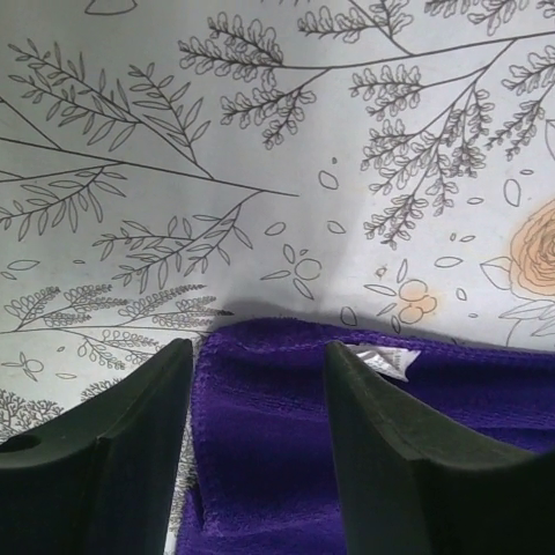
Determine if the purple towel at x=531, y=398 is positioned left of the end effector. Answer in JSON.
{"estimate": false}

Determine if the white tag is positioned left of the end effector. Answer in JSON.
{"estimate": false}

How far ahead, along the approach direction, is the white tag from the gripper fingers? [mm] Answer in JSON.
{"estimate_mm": 11}

